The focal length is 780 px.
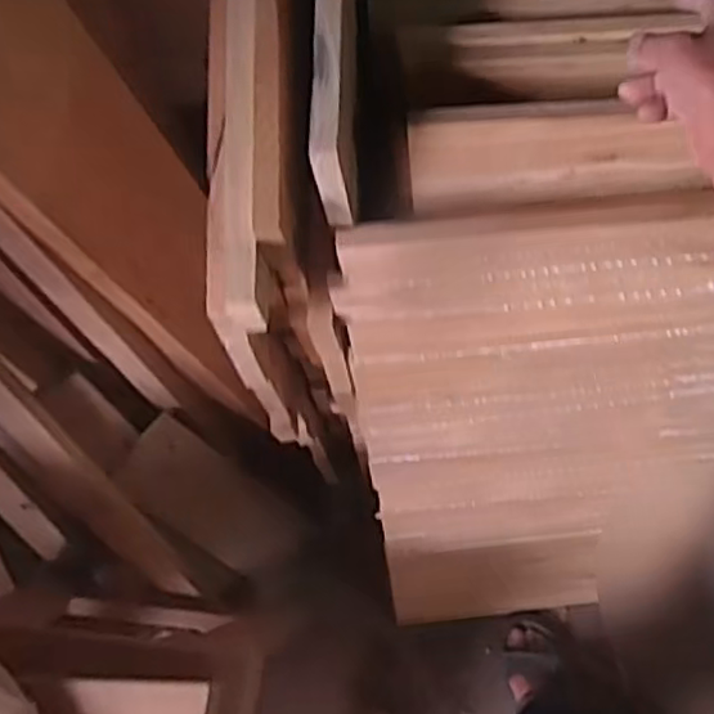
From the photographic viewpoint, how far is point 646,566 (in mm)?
1299

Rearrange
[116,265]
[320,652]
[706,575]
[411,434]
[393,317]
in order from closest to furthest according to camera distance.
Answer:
[393,317]
[411,434]
[116,265]
[706,575]
[320,652]

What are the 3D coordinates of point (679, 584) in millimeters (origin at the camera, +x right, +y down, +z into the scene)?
(536, 369, 1285)

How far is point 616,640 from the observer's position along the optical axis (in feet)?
4.36

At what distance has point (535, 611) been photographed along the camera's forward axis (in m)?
1.35

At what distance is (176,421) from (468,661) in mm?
614

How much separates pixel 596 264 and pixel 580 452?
13.49 inches

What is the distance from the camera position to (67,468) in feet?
4.09

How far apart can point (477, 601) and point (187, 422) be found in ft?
1.79

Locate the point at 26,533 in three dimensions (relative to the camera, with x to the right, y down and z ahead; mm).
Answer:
(-498, 259, 1376)

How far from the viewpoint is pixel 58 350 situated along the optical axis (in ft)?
3.98

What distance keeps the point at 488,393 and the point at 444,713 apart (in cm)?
78.4

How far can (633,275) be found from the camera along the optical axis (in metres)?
0.62

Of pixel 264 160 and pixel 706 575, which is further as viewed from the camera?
pixel 706 575

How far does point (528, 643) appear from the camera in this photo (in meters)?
1.33

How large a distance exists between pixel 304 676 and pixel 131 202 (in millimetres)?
846

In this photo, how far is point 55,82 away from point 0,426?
0.54 meters

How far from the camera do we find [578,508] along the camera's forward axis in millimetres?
1078

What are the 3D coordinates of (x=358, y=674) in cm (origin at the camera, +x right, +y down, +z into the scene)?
(1.7, 51.0, 139.7)

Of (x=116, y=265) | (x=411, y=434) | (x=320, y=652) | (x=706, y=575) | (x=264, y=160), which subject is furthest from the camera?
(x=320, y=652)

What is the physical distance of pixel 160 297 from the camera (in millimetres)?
1056

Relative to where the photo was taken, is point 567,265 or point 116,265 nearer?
point 567,265

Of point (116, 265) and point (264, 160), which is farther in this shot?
point (116, 265)
